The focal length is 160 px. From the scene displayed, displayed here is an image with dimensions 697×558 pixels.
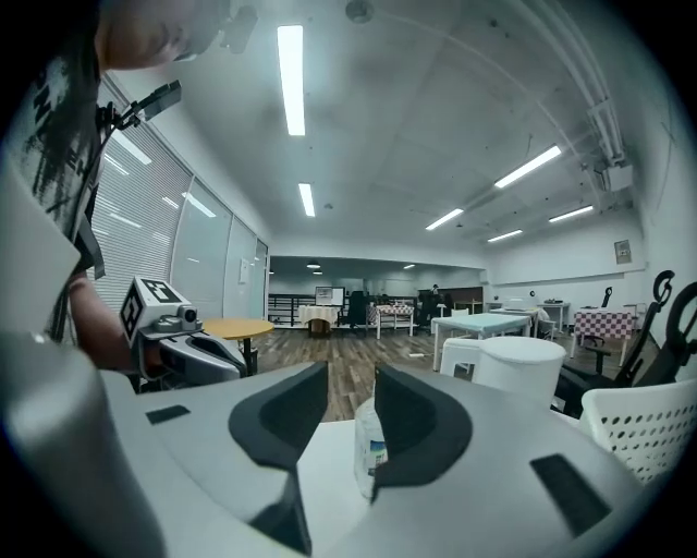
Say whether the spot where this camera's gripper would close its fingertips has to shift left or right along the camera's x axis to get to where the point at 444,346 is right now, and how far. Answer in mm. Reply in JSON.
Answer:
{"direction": "right", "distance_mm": 170}

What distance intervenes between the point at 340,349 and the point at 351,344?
36.1 cm

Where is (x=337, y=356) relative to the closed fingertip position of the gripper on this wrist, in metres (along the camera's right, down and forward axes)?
(-0.220, 1.279, 2.627)

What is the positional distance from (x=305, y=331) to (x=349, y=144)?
4.538 metres

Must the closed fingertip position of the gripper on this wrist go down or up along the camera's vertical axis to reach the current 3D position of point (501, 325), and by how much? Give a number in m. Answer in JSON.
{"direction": "down", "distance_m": 0.448}

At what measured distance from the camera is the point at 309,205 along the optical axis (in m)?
3.199

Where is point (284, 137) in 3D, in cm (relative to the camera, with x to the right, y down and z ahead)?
(-114.6, -251.6, 225.1)

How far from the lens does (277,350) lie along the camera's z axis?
285.6cm

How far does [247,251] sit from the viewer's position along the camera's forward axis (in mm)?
3185

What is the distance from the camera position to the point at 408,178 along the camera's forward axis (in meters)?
3.289

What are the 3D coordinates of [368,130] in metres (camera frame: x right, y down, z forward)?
(0.310, -2.513, 2.178)

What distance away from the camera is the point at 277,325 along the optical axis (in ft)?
15.714

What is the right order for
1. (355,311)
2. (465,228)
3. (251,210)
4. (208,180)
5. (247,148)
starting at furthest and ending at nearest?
1. (465,228)
2. (355,311)
3. (251,210)
4. (247,148)
5. (208,180)

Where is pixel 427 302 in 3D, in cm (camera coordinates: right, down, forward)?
(196.8, 54.9, 395.0)

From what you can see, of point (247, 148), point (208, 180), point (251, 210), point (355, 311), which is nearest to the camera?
point (208, 180)

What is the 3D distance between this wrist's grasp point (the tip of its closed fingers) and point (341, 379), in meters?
2.225

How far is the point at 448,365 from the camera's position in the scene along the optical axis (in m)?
0.241

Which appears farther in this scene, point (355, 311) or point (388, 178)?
point (355, 311)

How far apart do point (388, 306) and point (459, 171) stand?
11.651 ft

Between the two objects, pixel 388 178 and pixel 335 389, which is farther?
pixel 388 178

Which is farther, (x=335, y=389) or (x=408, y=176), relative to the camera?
(x=408, y=176)

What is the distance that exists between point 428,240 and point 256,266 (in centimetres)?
527.8

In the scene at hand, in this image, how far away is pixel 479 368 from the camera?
0.643ft

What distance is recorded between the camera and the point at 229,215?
2.313m

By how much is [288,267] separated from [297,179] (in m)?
2.997

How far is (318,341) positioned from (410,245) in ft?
13.128

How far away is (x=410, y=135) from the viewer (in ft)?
7.206
